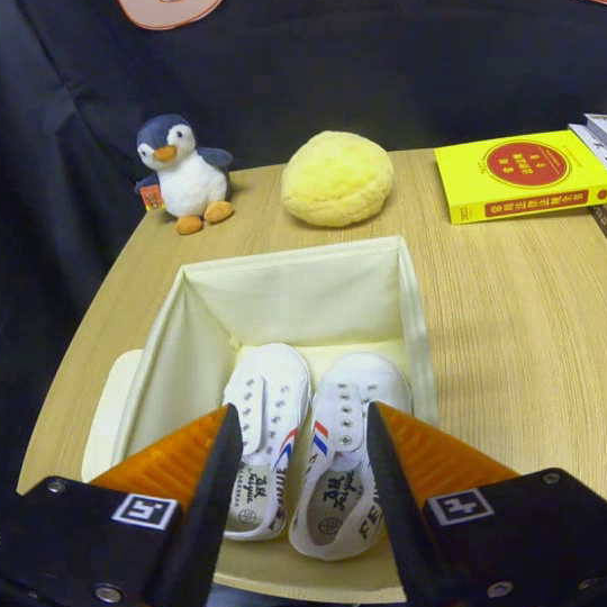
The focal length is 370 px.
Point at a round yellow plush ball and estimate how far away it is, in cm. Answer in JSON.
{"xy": [336, 182], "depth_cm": 49.0}
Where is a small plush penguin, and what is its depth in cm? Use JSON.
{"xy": [186, 165], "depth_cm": 57.8}
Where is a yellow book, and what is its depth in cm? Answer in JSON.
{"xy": [526, 174], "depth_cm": 46.4}
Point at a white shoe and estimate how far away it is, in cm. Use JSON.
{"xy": [266, 390], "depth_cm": 30.3}
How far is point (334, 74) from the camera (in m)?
0.644
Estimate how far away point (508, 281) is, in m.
0.406
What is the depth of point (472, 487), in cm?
7.4
